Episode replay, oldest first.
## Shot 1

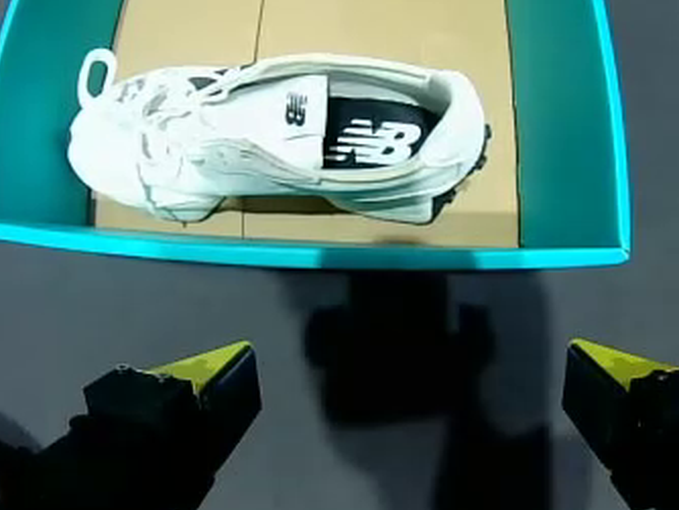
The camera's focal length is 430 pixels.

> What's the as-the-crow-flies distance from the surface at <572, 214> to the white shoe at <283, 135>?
17.0 cm.
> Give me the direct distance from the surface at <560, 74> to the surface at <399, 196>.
12.9 cm.
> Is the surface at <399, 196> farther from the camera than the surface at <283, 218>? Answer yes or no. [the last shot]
No.
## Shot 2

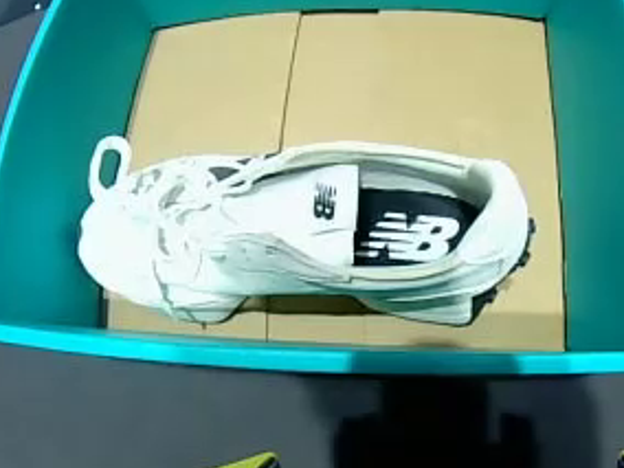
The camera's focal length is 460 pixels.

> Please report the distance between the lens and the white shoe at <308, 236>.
22.9 cm.
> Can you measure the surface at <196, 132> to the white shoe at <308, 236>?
18.6 cm.
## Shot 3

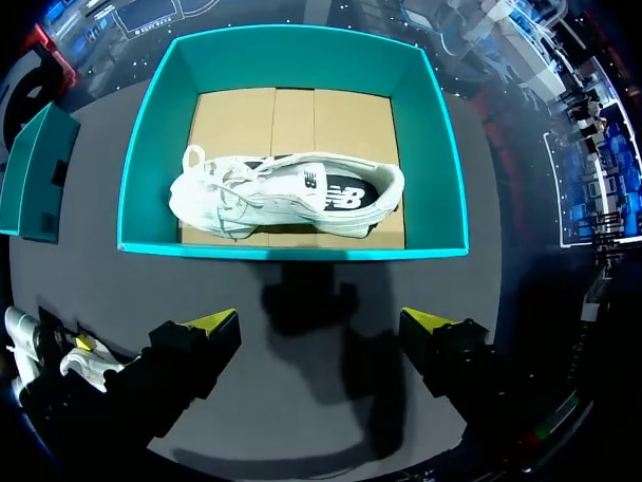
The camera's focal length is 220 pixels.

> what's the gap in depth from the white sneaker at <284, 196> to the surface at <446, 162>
3.0 cm.
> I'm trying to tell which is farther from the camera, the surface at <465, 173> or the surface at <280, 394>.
The surface at <465, 173>.
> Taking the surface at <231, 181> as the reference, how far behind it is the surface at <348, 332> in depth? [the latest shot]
10.1 cm.
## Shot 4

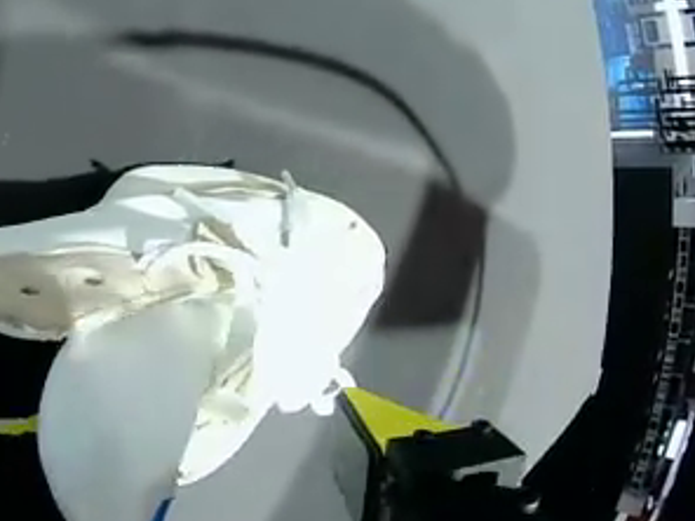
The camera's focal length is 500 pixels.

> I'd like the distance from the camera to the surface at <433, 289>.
35.4 cm.
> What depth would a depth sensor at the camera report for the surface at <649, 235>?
186.3 cm.
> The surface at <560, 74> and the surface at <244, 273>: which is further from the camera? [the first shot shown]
The surface at <244, 273>.
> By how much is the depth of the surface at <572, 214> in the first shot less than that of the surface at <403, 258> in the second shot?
4.1 cm.
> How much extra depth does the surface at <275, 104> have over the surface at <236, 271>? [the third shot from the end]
12.5 cm.
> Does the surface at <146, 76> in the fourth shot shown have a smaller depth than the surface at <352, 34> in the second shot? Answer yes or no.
Yes.
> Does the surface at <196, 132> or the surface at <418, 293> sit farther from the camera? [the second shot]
The surface at <196, 132>.
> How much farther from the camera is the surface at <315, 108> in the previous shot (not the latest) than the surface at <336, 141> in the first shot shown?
6.3 cm.
